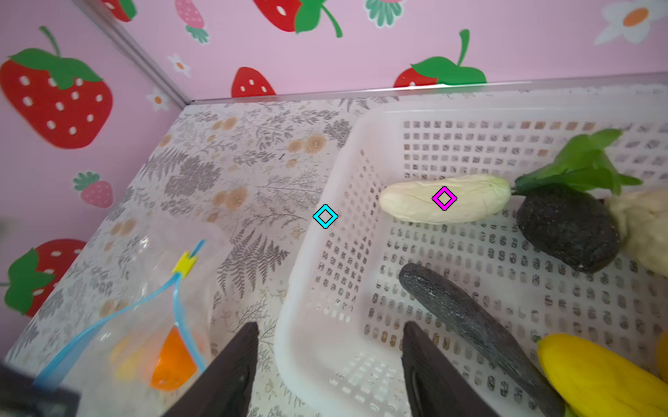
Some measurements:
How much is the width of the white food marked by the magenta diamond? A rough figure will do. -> 46 millimetres
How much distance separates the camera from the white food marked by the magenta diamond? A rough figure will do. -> 251 millimetres
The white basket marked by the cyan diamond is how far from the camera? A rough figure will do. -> 222 millimetres
